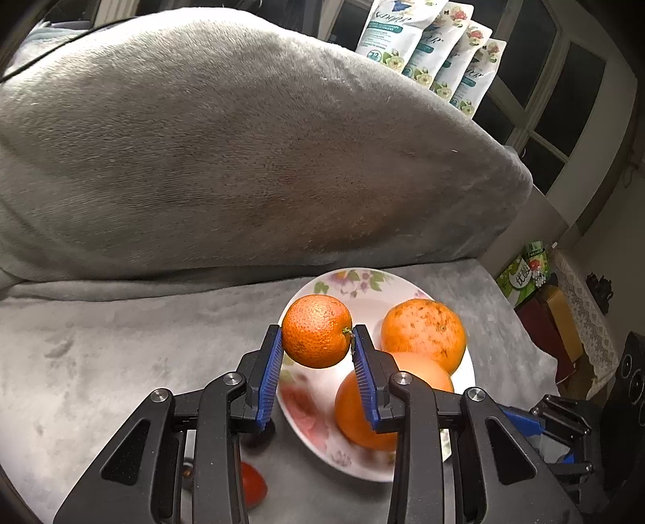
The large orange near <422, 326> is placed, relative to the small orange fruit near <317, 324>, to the right in this shot.
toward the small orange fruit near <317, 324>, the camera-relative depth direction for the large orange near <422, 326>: closer
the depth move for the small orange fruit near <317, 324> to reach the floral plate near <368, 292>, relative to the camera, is farther
